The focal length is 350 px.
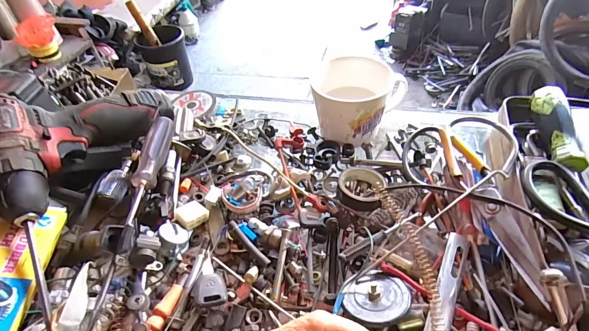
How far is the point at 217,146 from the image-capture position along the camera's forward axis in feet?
1.540

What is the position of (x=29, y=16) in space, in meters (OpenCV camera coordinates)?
(-1.417, -0.799, 1.888)

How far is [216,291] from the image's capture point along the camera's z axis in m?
0.325

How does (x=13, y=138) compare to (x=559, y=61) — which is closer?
(x=13, y=138)

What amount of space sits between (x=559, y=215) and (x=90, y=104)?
49.1cm

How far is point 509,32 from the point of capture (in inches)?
83.54

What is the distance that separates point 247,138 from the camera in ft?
1.612

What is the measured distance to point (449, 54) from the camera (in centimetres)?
248.8

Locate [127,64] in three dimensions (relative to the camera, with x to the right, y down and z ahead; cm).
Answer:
(-113.6, -68.7, 240.7)

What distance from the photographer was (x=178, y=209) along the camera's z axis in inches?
14.91

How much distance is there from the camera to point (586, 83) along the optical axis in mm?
1734

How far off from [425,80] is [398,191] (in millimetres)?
2195

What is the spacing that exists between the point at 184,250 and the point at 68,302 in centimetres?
10.6

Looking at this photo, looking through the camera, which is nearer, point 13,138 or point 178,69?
point 13,138

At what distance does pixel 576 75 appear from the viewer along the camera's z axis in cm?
174.1

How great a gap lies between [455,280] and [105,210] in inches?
14.42

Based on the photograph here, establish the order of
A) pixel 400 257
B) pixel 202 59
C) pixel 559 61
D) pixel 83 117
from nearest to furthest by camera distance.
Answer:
pixel 400 257
pixel 83 117
pixel 559 61
pixel 202 59

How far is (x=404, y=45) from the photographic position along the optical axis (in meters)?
2.570

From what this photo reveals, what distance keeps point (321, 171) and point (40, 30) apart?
201.9 centimetres

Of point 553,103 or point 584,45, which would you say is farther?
point 584,45

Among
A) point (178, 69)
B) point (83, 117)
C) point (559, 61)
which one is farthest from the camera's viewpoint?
point (178, 69)

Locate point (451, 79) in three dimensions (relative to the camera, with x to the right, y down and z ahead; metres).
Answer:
(1.018, -0.558, 2.297)

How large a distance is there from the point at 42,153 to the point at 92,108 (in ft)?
0.245
